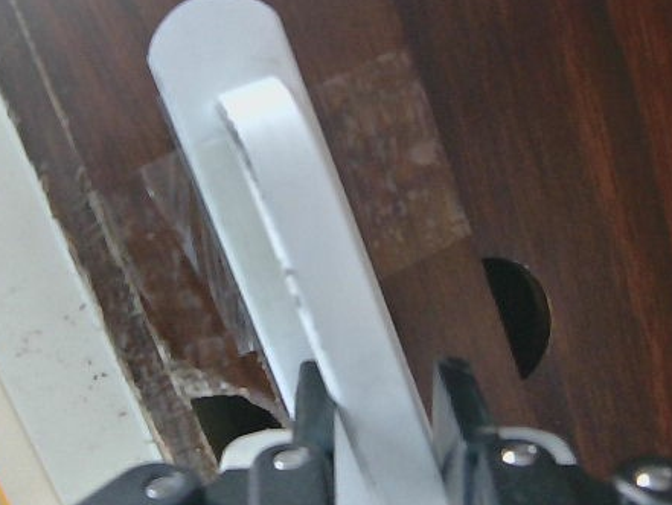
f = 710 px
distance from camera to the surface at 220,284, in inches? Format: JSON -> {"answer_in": 6.8}
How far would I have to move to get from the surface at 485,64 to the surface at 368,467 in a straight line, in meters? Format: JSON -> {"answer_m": 0.106}
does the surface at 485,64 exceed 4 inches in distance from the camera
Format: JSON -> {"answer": true}
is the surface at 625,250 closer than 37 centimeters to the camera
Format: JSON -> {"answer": true}
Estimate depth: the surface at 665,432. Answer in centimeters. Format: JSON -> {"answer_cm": 21.6}
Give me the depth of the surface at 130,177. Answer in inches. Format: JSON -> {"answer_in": 6.6}
